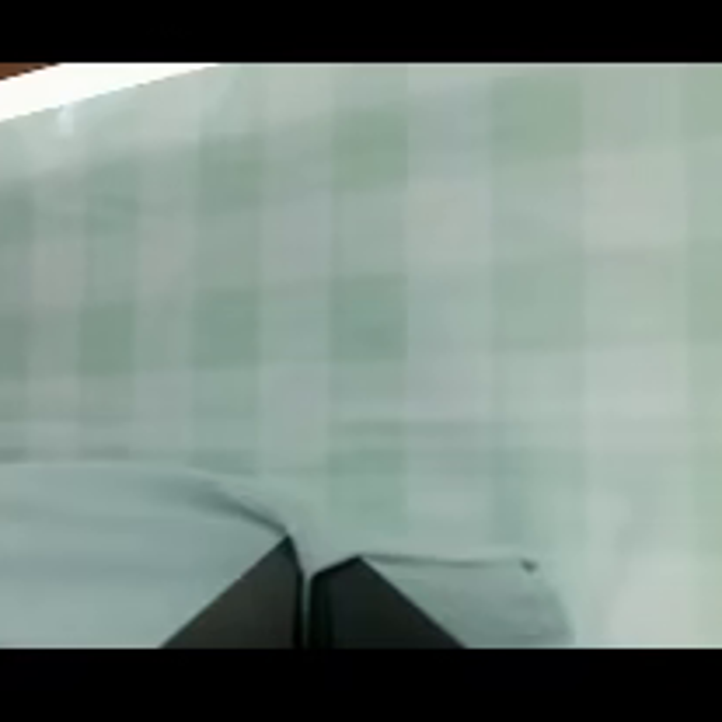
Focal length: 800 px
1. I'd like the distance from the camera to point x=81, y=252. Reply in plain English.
Estimated at 465 mm.
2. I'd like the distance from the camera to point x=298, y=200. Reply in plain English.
Estimated at 413 mm.
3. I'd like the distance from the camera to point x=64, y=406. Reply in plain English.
Estimated at 455 mm.
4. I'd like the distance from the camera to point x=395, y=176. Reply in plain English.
Estimated at 393 mm.
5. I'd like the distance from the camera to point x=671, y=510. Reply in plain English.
Estimated at 325 mm.
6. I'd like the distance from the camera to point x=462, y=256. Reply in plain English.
Estimated at 374 mm.
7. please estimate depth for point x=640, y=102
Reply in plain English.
The camera is 353 mm from point x=640, y=102.
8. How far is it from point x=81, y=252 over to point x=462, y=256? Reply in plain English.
It's about 230 mm.
